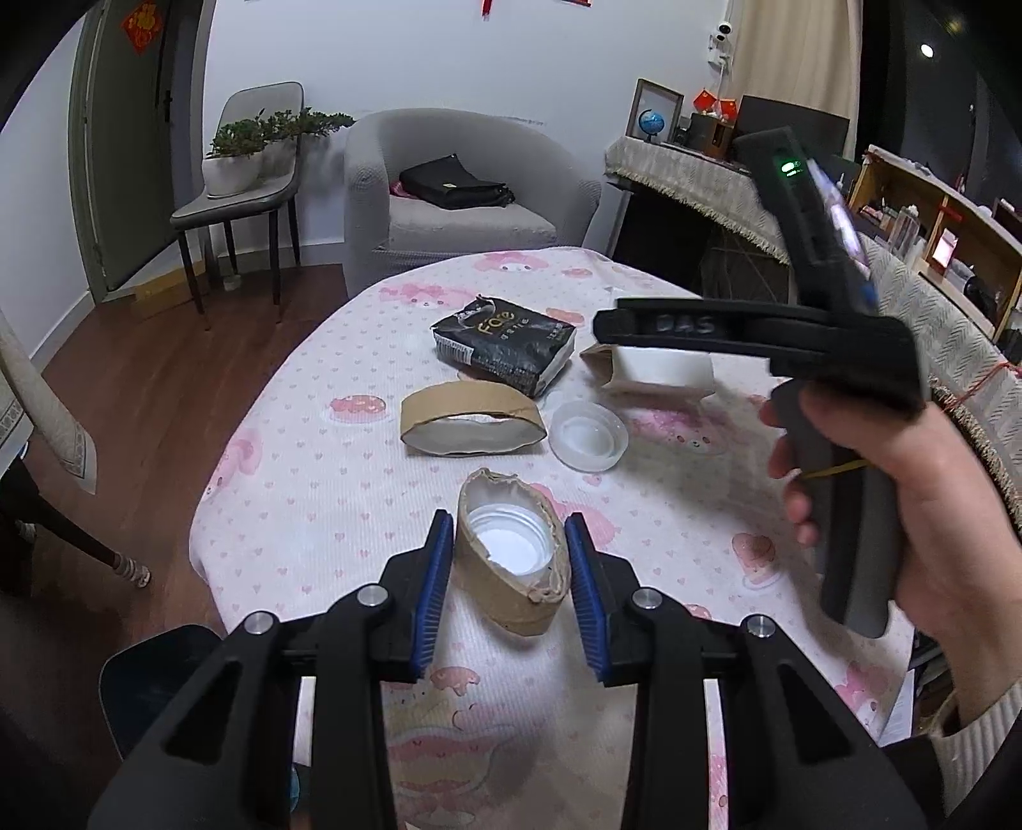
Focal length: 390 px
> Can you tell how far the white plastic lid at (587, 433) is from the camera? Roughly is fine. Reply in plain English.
The range from the camera to the white plastic lid at (587, 433) is 21 centimetres.
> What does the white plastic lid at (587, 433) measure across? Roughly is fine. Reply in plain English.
Edge to edge, the white plastic lid at (587, 433) spans 4 centimetres.
